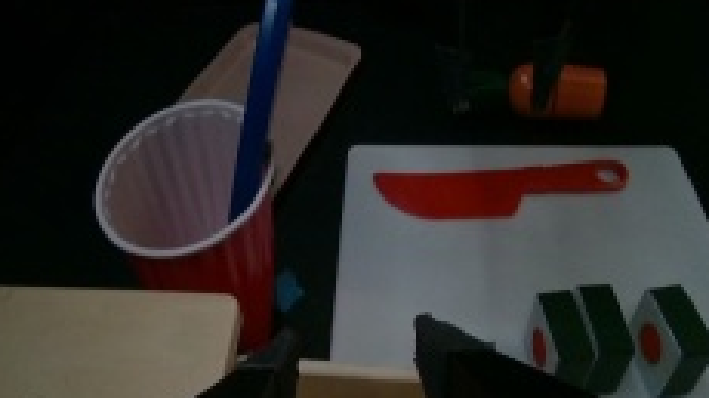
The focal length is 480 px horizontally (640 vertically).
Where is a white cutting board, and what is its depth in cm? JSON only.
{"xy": [485, 276], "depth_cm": 32.3}
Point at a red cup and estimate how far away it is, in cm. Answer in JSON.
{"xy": [164, 192], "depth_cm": 28.7}
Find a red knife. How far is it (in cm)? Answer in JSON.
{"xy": [482, 192], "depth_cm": 36.3}
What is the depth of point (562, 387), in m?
0.09
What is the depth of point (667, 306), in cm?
25.8
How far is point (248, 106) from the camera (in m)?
0.23
